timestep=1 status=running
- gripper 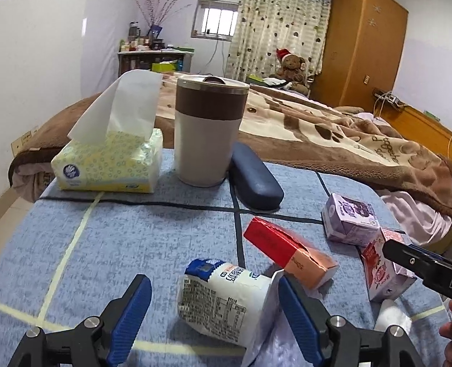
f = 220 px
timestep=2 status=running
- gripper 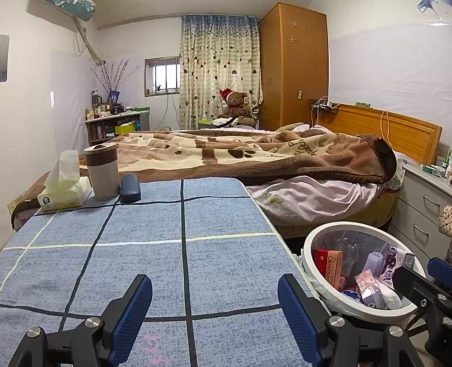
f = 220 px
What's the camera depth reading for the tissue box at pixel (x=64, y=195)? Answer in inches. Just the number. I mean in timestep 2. 17.1
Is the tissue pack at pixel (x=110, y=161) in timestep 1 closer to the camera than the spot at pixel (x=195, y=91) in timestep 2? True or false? true
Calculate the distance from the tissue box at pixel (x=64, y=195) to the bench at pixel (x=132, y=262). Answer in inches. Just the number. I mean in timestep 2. 12.2
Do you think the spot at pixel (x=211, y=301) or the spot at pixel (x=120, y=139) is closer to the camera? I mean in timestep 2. spot at pixel (x=211, y=301)
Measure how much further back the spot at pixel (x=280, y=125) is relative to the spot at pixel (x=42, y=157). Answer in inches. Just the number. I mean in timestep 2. 30.8
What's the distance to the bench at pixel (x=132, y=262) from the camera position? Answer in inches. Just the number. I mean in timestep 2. 11.4
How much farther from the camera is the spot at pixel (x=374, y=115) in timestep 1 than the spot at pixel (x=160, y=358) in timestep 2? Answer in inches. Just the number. 57.3
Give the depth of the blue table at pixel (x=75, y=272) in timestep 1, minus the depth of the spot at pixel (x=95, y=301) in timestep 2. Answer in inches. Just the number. -2.5
